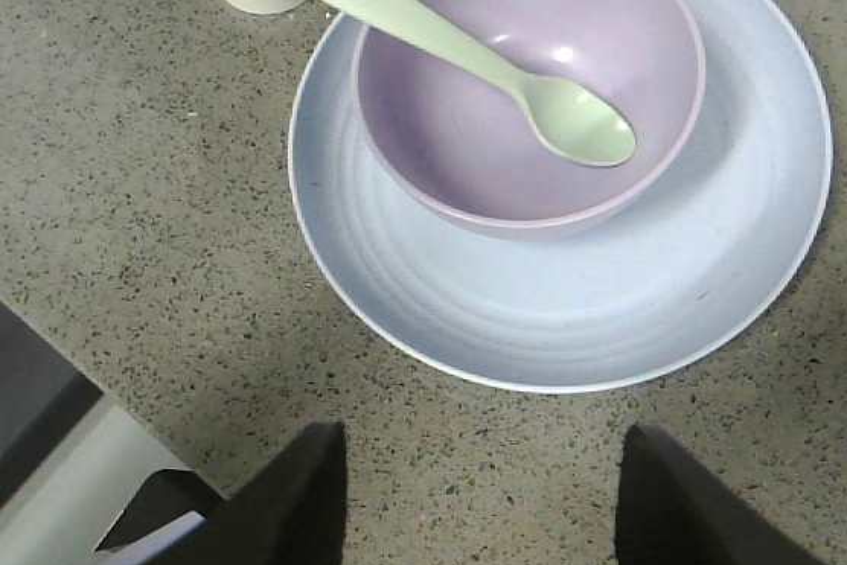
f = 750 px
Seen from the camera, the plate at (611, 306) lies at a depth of thirty-one centimetres.
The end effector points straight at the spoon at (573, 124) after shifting four centimetres to the right and two centimetres up.
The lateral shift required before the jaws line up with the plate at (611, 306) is five centimetres to the right.
